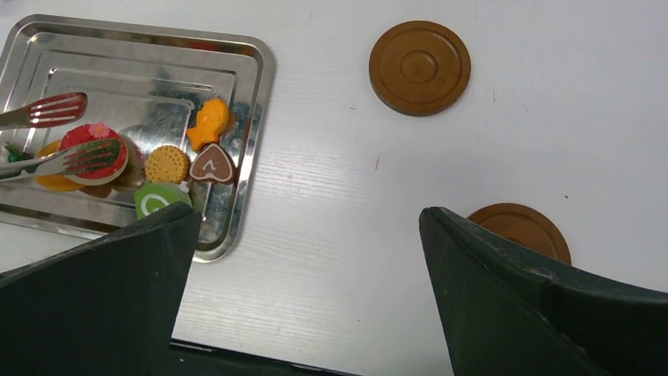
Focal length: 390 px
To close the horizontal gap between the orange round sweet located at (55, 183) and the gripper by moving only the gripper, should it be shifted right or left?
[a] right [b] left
b
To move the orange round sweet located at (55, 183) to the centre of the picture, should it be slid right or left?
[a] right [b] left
a
